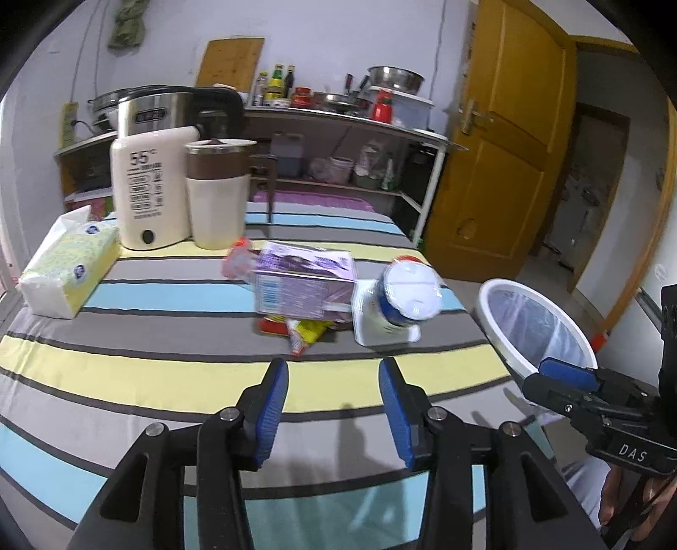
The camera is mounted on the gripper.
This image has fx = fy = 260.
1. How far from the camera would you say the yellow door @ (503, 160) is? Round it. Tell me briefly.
That's 98 centimeters.
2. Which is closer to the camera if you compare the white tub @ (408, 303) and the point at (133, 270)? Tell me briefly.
The white tub @ (408, 303) is closest.
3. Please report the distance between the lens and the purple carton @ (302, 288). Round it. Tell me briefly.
Around 18 centimeters.
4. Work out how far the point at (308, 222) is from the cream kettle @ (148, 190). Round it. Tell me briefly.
roughly 26 centimeters
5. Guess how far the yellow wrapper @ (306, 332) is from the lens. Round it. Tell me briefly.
Looks like 20 centimeters.
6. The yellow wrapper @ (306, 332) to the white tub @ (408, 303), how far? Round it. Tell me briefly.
My estimate is 8 centimeters.
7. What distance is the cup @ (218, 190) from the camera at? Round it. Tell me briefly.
It's 26 centimeters away.
